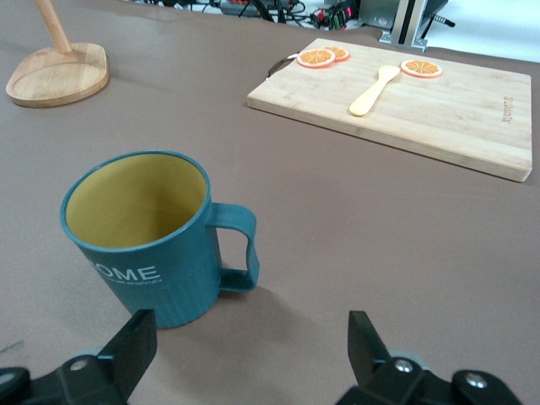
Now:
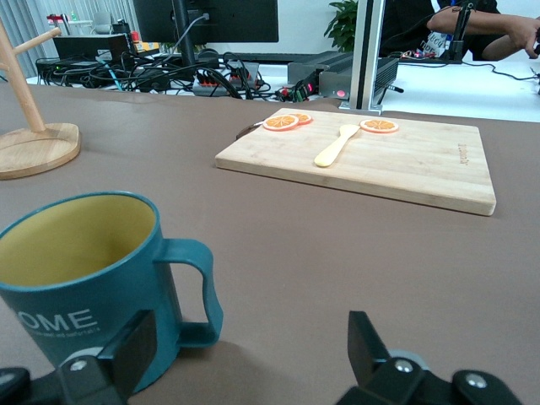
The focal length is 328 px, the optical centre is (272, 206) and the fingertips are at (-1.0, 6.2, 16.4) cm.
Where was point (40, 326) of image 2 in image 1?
[114, 275]
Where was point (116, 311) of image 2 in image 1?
[176, 268]
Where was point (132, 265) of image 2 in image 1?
[189, 232]
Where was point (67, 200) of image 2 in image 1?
[122, 157]
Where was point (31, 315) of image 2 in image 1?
[107, 268]
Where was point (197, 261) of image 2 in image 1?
[244, 227]
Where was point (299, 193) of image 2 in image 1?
[332, 142]
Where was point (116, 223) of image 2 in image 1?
[165, 179]
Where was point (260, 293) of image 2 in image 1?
[290, 244]
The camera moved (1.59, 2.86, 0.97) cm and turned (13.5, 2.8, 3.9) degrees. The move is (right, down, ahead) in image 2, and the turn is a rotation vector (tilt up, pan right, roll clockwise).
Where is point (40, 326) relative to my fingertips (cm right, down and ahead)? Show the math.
In image 1: (114, 275)
Lens distortion: small
Without the rotation = (114, 275) rotated by (-13.5, -2.8, -3.9) degrees = (87, 378)
Parallax in y = 378 - 326 = 52 px
Pixels from centre = 378 - 206 = 172 px
Depth = (focal length * move down - pixels from centre * move ahead) / parallax = (328 * 2.86 - 172 * 0.97) / 52 = (938.08 - 166.84) / 52 = 771.24 / 52 = 14.8 cm
Right of the camera ~ -10.6 cm
Down from the camera ~ 5.5 cm
Offset = (right, down, depth) - fingertips = (-10.6, 5.5, 14.8) - (-1.0, 6.2, 16.4) = (-9.6, -0.7, -1.6) cm
Would closing now pinch that exact spot? no
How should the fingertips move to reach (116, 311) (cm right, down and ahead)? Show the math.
In image 1: (176, 268)
Lens distortion: small
Without the rotation = (176, 268) rotated by (-13.5, -2.8, -3.9) degrees = (157, 363)
Parallax in y = 363 - 311 = 52 px
Pixels from centre = 363 - 206 = 157 px
Depth = (focal length * move down - pixels from centre * move ahead) / parallax = (328 * 2.86 - 157 * 0.97) / 52 = (938.08 - 152.29) / 52 = 785.79 / 52 = 15.1 cm
Right of the camera = (x - centre x) * depth / focal length = (116 - 272) * 15.1 / 328 = -7.2 cm
Down from the camera = (y - centre y) * depth / focal length = (311 - 206) * 15.1 / 328 = 4.8 cm
Offset = (right, down, depth) - fingertips = (-7.2, 4.8, 15.1) - (-1.0, 6.2, 16.4) = (-6.2, -1.4, -1.3) cm
Would closing now pinch that exact spot? no
